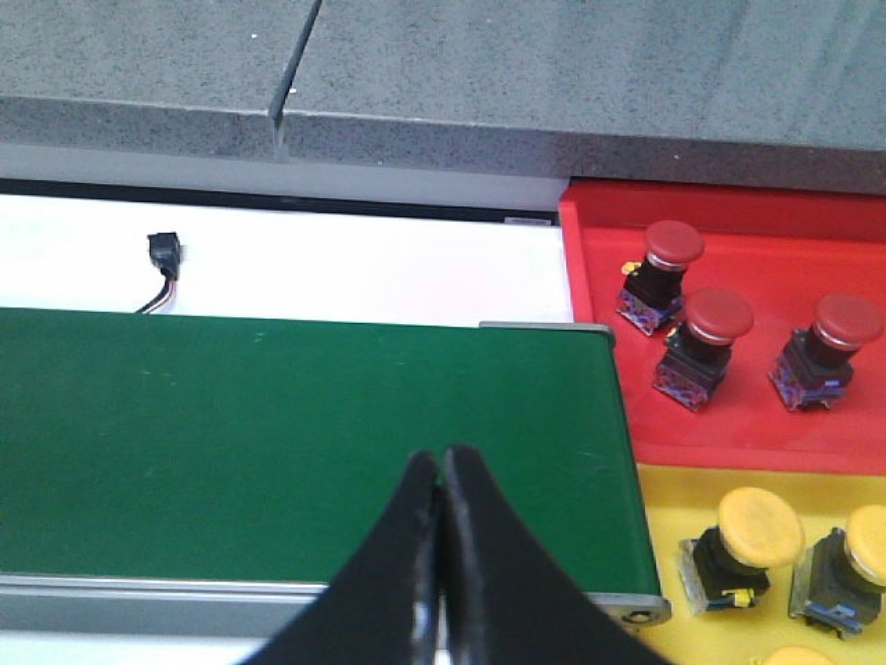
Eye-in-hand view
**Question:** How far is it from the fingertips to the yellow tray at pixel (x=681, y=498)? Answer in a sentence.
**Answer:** The straight-line distance between the gripper tips and the yellow tray at pixel (x=681, y=498) is 31.2cm.

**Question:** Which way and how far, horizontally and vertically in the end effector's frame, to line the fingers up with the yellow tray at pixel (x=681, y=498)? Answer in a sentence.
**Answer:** The alignment correction needed for the yellow tray at pixel (x=681, y=498) in the gripper frame is 13.3cm right and 16.2cm down.

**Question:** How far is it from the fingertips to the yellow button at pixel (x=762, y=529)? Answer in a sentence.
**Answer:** The straight-line distance between the gripper tips and the yellow button at pixel (x=762, y=529) is 24.3cm.

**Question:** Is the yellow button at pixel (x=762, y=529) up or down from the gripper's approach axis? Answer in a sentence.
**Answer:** In the tool frame, the vertical direction toward the yellow button at pixel (x=762, y=529) is down.

